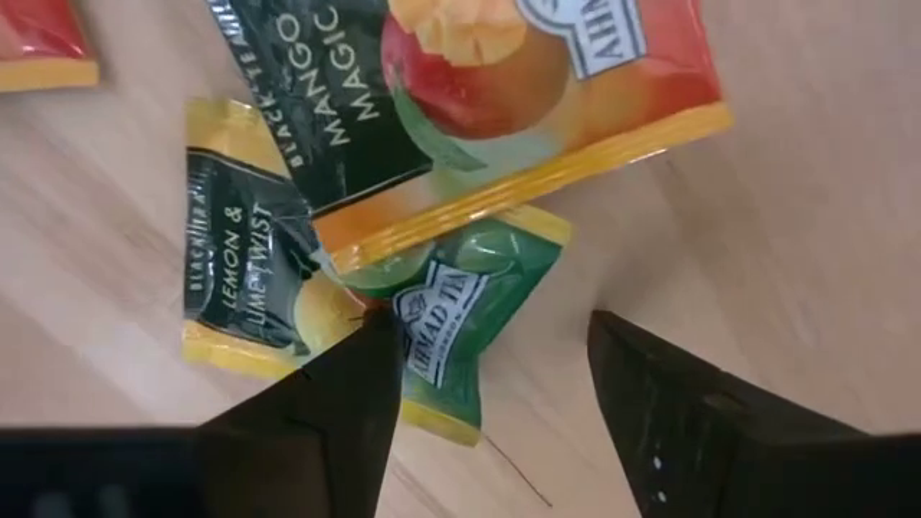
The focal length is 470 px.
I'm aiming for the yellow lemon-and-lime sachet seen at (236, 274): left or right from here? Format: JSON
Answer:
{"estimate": "left"}
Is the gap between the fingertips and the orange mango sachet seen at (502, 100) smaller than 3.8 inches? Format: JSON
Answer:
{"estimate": true}
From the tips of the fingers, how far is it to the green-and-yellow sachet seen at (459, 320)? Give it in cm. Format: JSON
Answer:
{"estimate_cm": 1.9}
